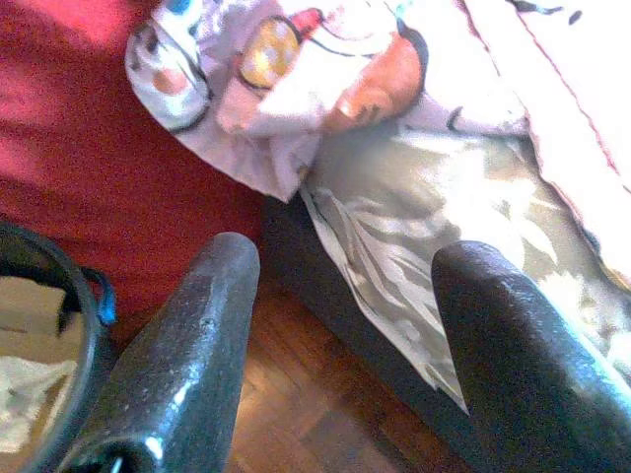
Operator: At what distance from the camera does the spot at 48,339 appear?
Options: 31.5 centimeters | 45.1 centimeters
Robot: 45.1 centimeters
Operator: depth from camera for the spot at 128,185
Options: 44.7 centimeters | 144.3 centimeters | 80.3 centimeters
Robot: 44.7 centimeters
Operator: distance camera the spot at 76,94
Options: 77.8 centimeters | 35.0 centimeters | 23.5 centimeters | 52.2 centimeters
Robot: 35.0 centimeters
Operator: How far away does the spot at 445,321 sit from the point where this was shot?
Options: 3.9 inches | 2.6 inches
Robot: 3.9 inches
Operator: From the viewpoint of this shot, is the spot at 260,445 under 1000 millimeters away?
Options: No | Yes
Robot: Yes
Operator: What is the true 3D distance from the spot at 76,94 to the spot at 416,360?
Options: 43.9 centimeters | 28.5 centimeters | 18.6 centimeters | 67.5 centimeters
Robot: 43.9 centimeters
